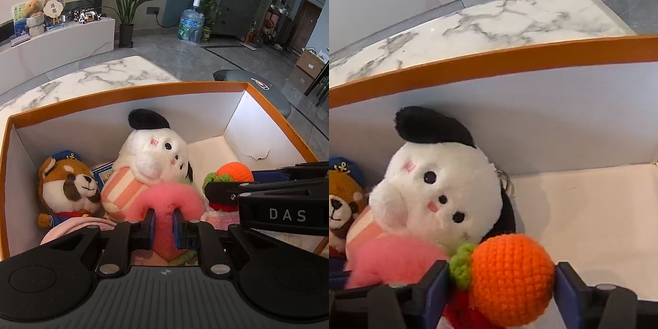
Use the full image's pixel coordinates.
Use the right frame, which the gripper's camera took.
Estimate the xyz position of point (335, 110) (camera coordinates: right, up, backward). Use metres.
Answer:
(-0.107, 0.038, -0.224)

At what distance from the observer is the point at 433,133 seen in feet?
0.685

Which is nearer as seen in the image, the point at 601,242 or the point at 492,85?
the point at 492,85

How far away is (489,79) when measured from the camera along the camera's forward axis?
0.659ft

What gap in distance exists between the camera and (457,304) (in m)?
0.128

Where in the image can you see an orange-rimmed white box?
(462, 56)

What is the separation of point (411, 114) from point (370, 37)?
1403 mm

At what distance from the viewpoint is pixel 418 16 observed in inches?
55.87

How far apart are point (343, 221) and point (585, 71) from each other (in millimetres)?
187

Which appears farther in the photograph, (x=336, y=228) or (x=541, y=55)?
(x=336, y=228)

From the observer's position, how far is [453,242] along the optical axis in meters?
0.198

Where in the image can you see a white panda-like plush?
(439, 194)

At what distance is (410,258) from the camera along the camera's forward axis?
169mm

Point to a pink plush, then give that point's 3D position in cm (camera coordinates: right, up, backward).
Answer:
(391,260), at (-5.1, -4.7, -16.7)

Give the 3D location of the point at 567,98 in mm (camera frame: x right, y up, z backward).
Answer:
(44, 39, -207)

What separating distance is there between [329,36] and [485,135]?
4.727ft

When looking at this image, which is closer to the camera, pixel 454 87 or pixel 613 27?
pixel 454 87

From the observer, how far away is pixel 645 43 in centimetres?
17.0

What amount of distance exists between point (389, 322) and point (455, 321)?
0.061 m

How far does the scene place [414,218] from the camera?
195 millimetres

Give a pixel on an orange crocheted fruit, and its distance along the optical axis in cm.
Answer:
[512,279], 11.9 cm
